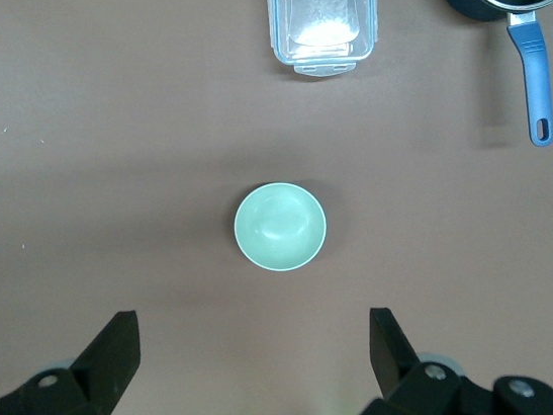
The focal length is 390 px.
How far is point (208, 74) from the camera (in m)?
0.581
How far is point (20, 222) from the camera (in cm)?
62.4
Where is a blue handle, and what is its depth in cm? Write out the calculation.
Position in the image: (526, 35)
Opposite edges: (523, 23), (548, 143)
Size in pixels = √((548 − 523)² + (143 − 23)²) = 123 px
True size ≈ 15.5 cm
Depth = focal length × true size ÷ size in pixels = 390 × 15.5 ÷ 123 = 49.1 cm
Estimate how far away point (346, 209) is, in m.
0.615
